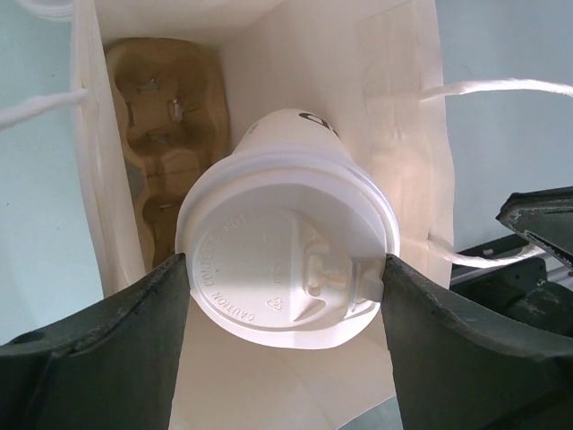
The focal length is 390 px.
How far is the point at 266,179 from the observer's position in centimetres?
12.8

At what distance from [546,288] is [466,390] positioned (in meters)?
0.486

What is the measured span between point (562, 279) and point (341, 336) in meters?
0.561

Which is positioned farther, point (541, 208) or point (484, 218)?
point (484, 218)

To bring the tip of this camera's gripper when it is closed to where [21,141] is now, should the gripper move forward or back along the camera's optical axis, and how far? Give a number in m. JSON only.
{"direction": "forward", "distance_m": 0.264}

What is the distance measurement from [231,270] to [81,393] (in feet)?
0.236

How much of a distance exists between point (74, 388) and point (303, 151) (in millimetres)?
94

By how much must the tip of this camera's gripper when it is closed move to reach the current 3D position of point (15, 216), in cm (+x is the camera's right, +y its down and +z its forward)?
(-29.8, -1.7, 27.3)

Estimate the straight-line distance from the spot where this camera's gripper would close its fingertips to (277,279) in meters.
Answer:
0.012

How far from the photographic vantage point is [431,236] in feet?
0.628

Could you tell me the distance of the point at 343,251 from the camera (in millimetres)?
134

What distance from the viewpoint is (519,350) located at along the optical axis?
0.196 feet

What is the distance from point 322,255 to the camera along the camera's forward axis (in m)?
0.135

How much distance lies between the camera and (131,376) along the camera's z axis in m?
0.090

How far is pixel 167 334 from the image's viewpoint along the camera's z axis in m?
0.116

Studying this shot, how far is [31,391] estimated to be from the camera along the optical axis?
56 mm

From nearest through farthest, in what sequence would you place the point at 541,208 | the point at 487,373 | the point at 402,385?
1. the point at 487,373
2. the point at 402,385
3. the point at 541,208

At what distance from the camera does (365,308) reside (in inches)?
5.55

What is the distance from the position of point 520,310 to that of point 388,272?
0.417m

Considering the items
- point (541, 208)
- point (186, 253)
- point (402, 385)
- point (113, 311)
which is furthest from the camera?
point (541, 208)

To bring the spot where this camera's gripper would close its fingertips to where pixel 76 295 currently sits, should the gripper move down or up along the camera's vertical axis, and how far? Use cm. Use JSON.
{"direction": "down", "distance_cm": 7.5}

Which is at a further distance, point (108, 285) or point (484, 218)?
point (484, 218)

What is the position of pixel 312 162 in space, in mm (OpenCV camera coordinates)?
(9, -18, 131)

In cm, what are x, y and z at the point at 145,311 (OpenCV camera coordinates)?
(-3.6, 2.5, 9.9)

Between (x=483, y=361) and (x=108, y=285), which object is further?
(x=108, y=285)

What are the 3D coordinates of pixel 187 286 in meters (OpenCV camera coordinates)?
(-0.036, 0.026, 0.140)

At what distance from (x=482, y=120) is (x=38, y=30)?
21.17 inches
